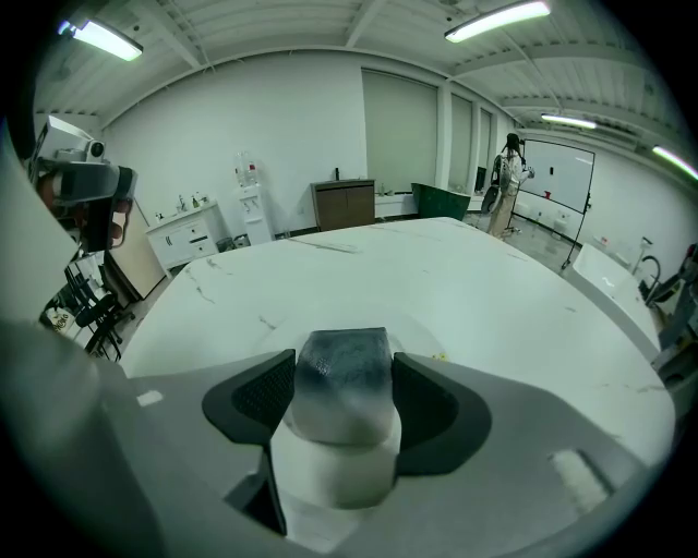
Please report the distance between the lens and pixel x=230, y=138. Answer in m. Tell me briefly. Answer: Relative to the camera, pixel x=230, y=138 sits at a depth of 1.561 meters.
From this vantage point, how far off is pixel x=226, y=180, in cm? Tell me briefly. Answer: The z-distance from the camera to pixel x=226, y=180 is 183.0 centimeters.
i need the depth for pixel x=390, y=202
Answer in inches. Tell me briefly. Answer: The depth of pixel x=390, y=202 is 103.7 inches.
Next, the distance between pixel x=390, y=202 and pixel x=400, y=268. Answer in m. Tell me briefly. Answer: Pixel x=400, y=268 lies at a distance from pixel x=390, y=202 of about 2.778 meters.
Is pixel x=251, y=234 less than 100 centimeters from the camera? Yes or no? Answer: No.
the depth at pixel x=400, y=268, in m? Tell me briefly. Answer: Relative to the camera, pixel x=400, y=268 sits at a depth of 0.235 meters.
